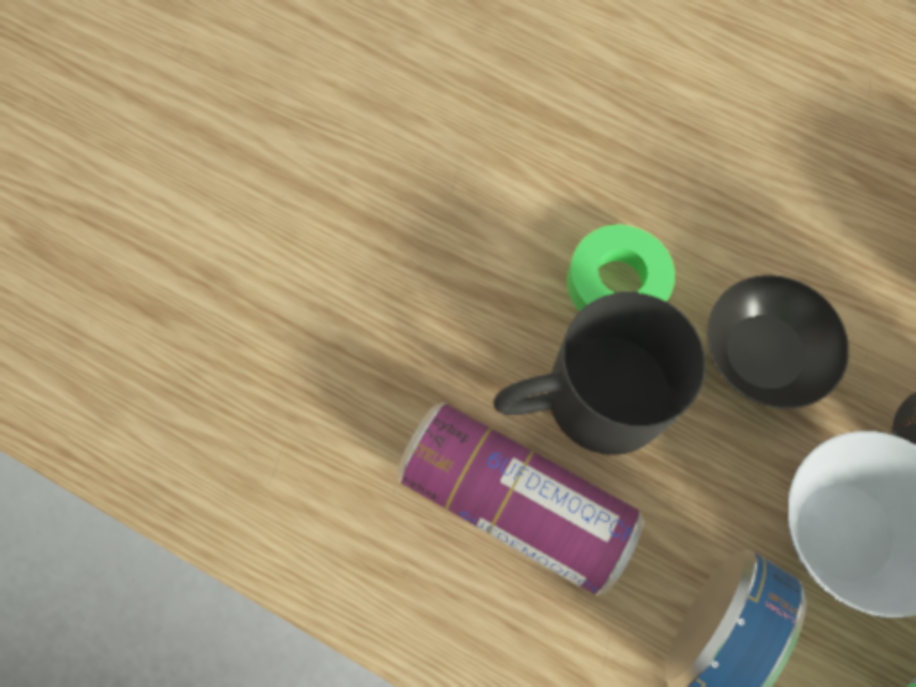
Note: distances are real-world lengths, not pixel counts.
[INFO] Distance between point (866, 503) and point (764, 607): 13.8 cm
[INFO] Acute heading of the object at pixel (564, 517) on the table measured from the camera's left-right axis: 29 degrees
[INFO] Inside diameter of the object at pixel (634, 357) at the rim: 7.7 cm
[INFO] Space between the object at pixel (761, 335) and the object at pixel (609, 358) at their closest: 2.1 cm
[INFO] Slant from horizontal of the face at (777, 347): 0 degrees
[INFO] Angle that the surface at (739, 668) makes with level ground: 28 degrees
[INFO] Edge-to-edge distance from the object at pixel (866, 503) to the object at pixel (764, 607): 0.9 cm
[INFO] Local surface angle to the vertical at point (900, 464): 24 degrees
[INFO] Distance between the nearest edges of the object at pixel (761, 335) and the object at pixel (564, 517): 9.6 cm
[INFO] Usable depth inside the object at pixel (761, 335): 2.1 cm
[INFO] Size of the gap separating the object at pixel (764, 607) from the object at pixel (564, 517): 4.7 cm
